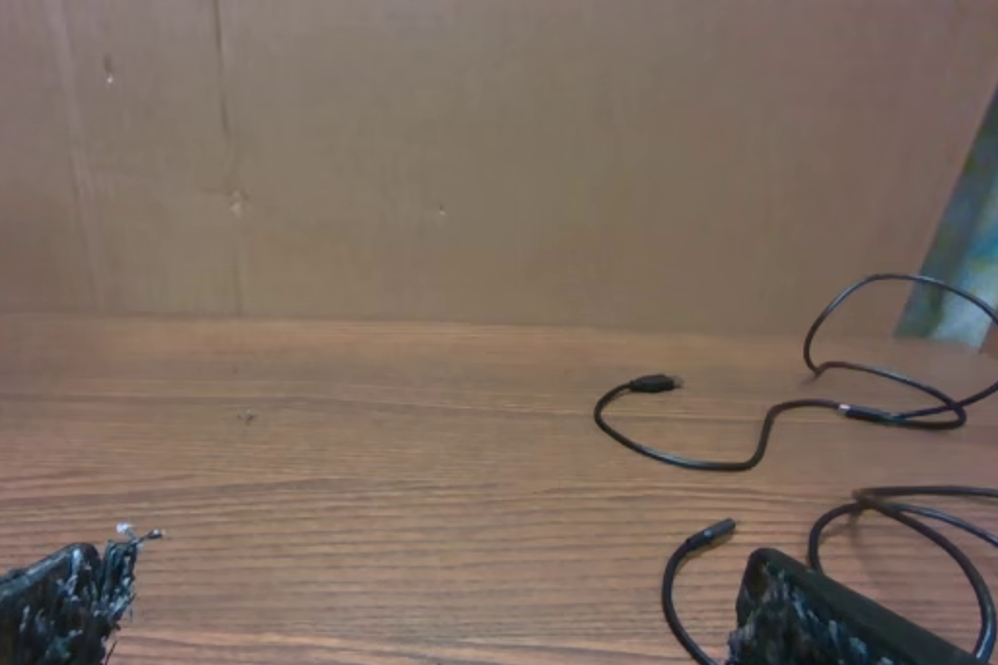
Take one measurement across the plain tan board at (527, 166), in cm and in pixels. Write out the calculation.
True size ≈ 64.9 cm
Edge pixels: (240, 166), (958, 166)
Size in pixels = 958 - 240 = 718 px
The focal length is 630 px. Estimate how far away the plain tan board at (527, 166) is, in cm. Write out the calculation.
Distance from the camera = focal length * true size / size in pixels = 630 * 64.9 / 718 = 56.9 cm
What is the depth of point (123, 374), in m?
0.52
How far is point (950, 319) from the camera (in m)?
0.62
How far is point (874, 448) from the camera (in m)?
0.45
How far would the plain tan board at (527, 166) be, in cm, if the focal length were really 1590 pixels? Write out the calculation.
Distance from the camera = focal length * true size / size in pixels = 1590 * 64.9 / 718 = 143.7 cm
